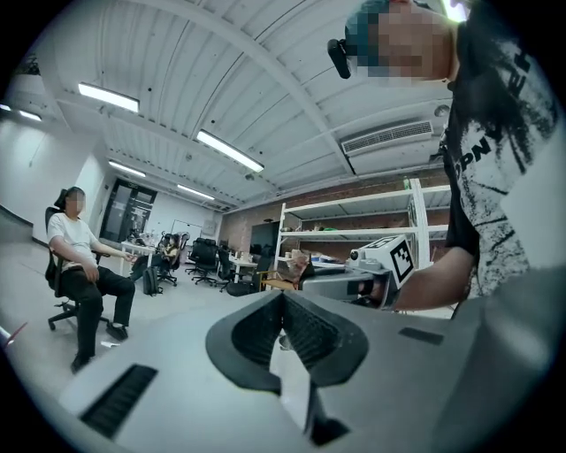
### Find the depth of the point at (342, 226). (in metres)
2.2

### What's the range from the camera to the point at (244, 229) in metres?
4.5

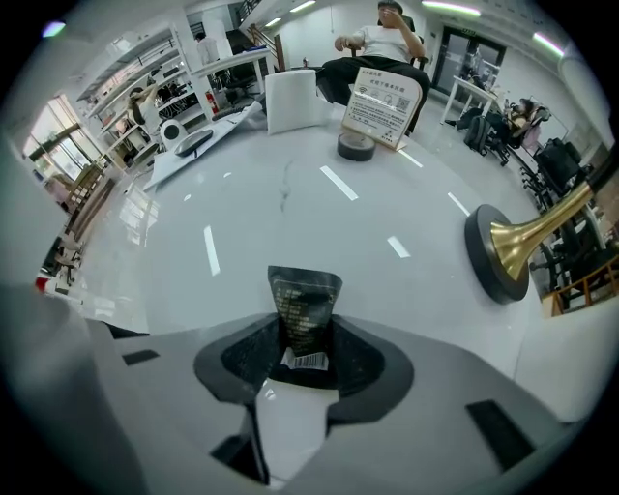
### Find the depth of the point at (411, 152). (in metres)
0.2

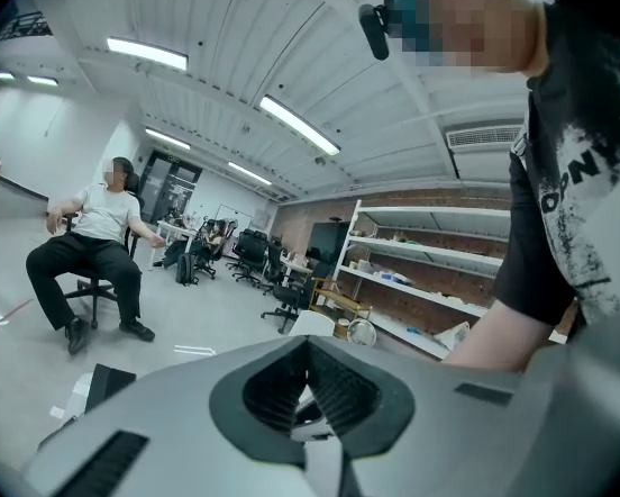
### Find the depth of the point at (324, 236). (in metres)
3.1

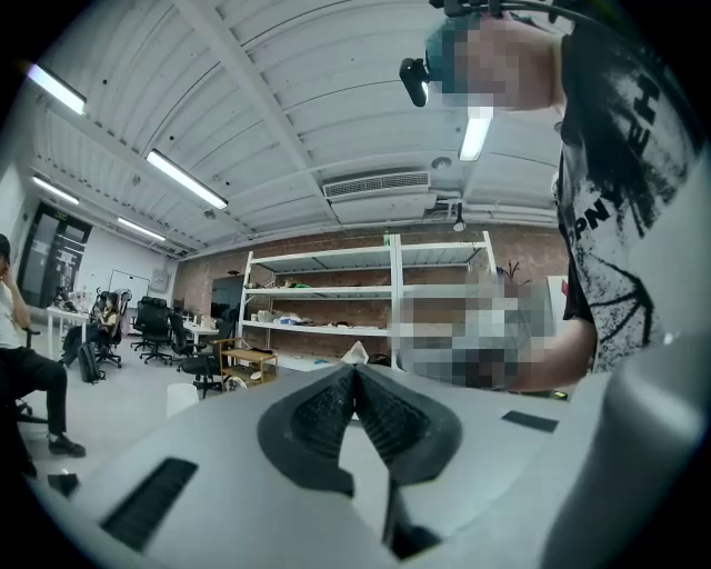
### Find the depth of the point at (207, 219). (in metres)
2.7

